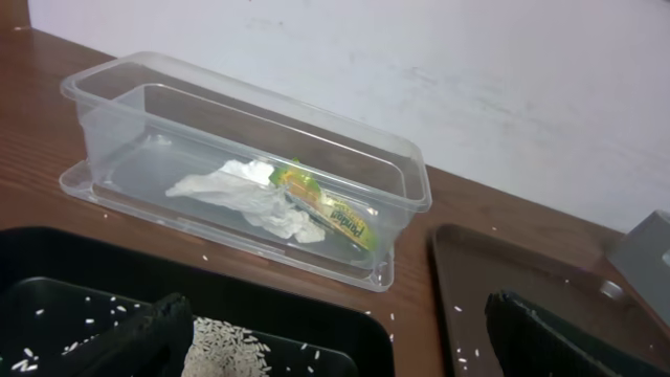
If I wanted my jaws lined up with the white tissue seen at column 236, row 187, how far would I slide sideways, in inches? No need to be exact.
Estimate: 4 inches to the left.
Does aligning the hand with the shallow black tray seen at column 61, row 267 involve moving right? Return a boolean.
false
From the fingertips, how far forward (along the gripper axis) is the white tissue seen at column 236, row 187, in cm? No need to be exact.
20 centimetres ahead.
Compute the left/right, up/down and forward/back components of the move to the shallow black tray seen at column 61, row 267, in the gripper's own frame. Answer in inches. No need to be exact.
Move 8 inches to the left, 3 inches down and 5 inches forward.
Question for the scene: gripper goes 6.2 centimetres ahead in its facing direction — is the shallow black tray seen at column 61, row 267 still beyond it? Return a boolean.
true
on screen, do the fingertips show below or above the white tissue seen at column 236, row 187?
In the picture, the fingertips are below the white tissue seen at column 236, row 187.
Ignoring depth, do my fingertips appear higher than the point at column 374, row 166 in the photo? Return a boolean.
False.
